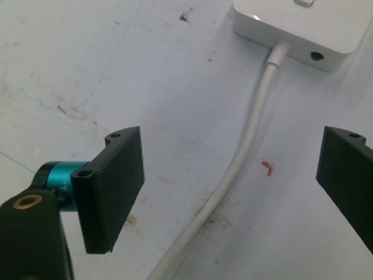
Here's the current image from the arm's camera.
(1) Figure out whether the point at (366, 43) or the point at (81, 267) is nearer the camera.
Solution: Of the two, the point at (81, 267) and the point at (366, 43), the one nearest the camera is the point at (366, 43).
(2) How far is the point at (352, 10) to the point at (81, 267)? A rough figure will do.
Solution: Taking depth into account, the point at (352, 10) and the point at (81, 267) are 26 centimeters apart.
(3) what is distance of the point at (48, 139) to the camera
A rough figure will do.
Solution: Looking through the camera, the point at (48, 139) is about 22 centimeters away.
(4) In this picture, how far from the camera is the point at (33, 200)? A rough figure will do.
Solution: The point at (33, 200) is at a depth of 7 centimeters.
(5) Is the point at (272, 29) less than 30 centimeters out from the lens?
Solution: yes
